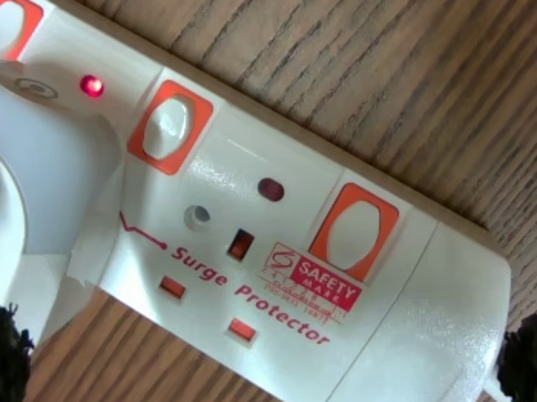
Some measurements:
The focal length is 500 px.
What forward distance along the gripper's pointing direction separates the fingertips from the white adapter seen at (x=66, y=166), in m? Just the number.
0.023
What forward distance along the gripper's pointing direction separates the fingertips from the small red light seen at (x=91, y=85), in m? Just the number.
0.054
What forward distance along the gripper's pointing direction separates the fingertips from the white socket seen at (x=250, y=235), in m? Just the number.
0.036
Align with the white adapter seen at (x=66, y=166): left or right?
left
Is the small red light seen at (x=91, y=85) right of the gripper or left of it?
left
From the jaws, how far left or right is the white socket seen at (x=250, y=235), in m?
left by 0.007
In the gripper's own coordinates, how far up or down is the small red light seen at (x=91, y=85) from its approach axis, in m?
up by 0.034
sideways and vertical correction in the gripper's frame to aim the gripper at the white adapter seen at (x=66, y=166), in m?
left by 0.044 / up by 0.025
